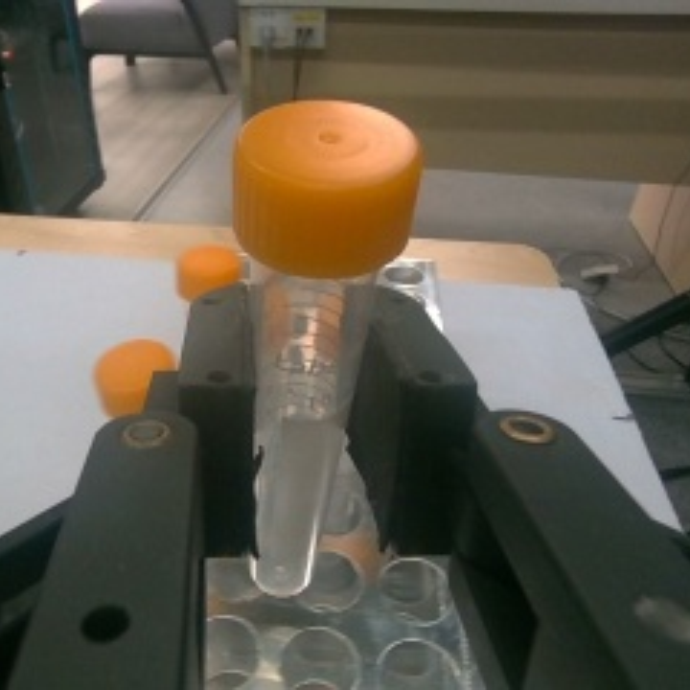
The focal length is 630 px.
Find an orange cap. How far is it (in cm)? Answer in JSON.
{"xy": [329, 162], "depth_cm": 6.4}
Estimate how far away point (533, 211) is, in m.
2.13
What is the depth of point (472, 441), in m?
0.07
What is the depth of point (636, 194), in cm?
211.6
